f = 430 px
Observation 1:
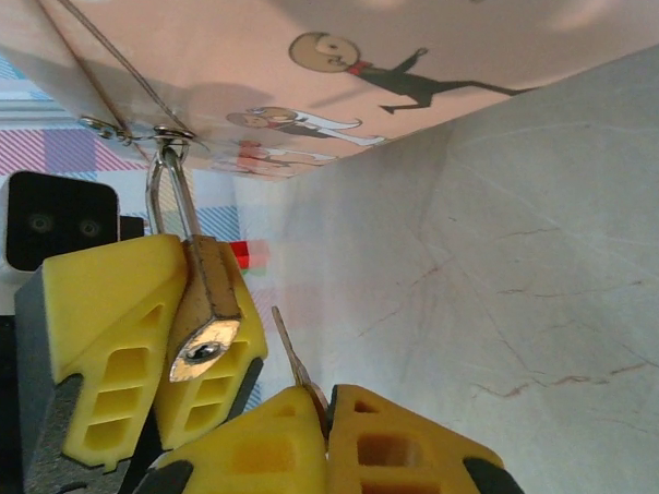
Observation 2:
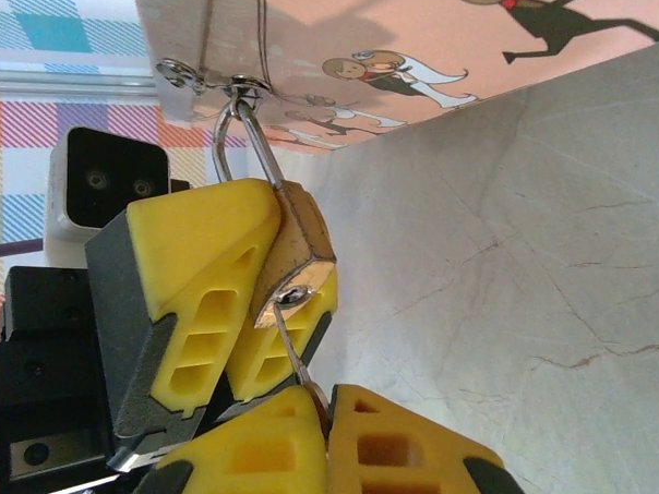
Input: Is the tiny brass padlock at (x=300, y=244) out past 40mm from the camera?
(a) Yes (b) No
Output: a
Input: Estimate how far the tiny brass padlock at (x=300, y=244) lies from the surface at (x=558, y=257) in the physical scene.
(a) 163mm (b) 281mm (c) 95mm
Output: c
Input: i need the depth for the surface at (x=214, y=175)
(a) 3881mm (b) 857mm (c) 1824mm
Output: b
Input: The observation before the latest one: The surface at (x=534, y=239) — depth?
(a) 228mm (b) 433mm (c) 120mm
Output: c
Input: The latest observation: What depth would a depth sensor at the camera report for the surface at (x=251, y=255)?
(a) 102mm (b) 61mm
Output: a
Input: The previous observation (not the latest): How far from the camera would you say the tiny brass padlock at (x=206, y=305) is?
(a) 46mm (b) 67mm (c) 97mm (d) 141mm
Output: c
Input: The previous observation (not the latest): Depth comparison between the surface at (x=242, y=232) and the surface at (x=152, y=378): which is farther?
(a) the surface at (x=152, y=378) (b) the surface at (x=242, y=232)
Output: b
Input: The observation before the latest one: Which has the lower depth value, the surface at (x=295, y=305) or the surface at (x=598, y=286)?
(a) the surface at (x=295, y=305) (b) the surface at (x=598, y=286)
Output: b
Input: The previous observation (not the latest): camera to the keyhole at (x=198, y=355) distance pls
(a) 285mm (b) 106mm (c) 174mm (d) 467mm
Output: b
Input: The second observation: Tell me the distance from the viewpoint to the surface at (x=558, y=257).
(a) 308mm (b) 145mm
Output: b
